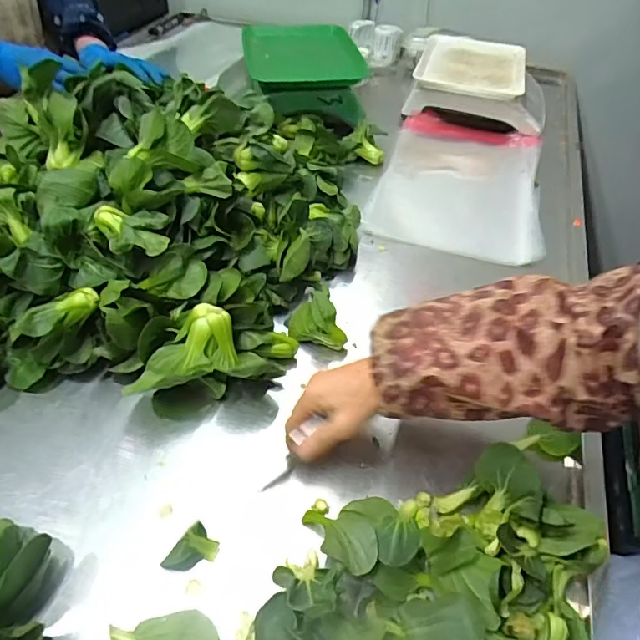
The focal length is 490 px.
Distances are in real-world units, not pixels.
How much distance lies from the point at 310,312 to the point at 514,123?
2.088ft

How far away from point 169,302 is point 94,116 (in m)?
0.24

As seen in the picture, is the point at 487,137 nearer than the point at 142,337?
No

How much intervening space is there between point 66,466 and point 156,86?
2.304 feet

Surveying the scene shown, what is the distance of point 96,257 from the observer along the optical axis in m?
0.53

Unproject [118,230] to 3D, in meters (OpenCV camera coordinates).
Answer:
(-0.211, -0.094, 0.507)

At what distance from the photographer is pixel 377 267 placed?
68.8 centimetres

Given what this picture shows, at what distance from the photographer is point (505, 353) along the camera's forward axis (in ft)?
1.28

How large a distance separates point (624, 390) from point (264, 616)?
0.32m

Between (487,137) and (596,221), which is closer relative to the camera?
(487,137)

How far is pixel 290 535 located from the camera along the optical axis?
43.4cm

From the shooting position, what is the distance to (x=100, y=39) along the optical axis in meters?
0.91

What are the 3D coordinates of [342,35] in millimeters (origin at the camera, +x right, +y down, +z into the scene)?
(44, -541, 923)

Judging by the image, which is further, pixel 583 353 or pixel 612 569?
pixel 612 569

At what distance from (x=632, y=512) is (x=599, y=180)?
926mm

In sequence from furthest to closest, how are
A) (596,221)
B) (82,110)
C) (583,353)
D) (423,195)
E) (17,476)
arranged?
(596,221), (423,195), (82,110), (17,476), (583,353)

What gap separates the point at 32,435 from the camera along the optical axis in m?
0.48

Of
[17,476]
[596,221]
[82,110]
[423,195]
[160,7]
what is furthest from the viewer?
[596,221]

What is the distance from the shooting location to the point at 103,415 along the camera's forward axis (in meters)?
0.50

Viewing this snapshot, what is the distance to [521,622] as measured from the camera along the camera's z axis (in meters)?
0.36

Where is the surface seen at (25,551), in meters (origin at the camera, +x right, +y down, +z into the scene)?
(-0.223, 0.176, 0.368)

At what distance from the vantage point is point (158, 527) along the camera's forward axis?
16.99 inches

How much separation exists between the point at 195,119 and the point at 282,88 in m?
0.31
